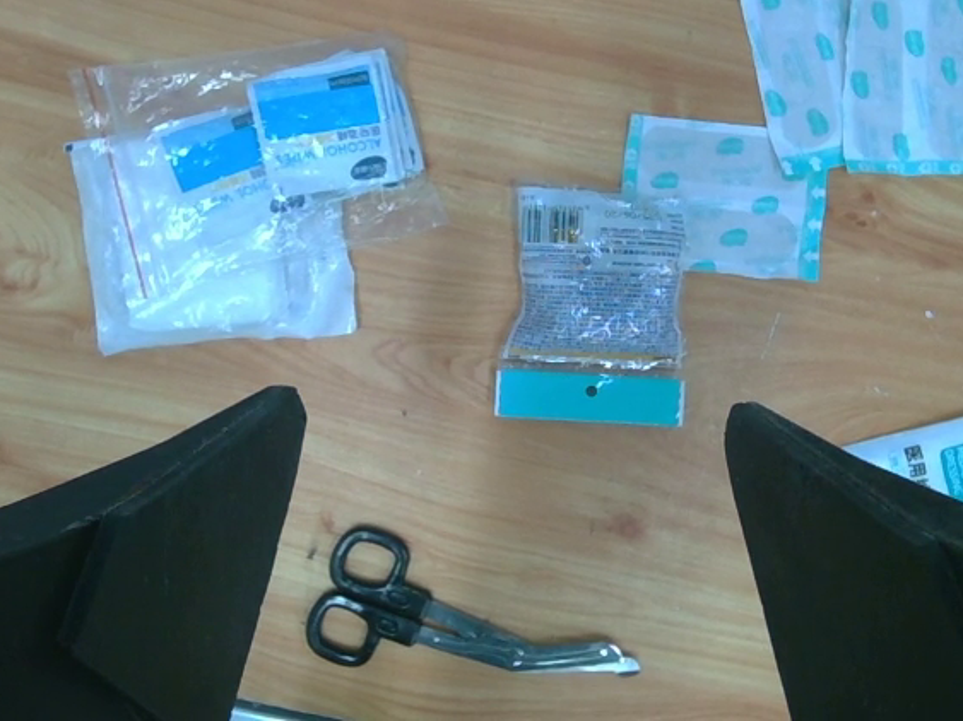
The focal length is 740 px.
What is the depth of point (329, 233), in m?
0.302
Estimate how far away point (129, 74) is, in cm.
29.0
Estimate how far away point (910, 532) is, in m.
0.080
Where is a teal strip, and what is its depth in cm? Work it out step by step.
Position in the image: (539, 395)
Edge pixels: (497, 391), (683, 403)
Apparent size = √((683 - 497)² + (403 - 391)²) = 186 px
Real size ≈ 7.9 cm
Depth = focal length × real size / apparent size = 740 × 7.9 / 186 = 31.4 cm
